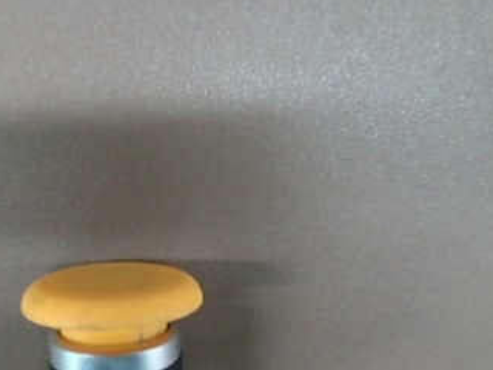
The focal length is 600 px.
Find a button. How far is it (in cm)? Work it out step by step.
Pixel: (114, 335)
Endpoints: (20, 306), (201, 306)
Span in pixels = 201 - 20 = 181 px
True span: about 4.0 cm
Distance from the camera = focal length * true span / span in pixels = 600 * 4.0 / 181 = 13.3 cm
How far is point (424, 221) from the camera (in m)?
0.139
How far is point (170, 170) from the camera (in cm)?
13.9
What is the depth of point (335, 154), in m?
0.136
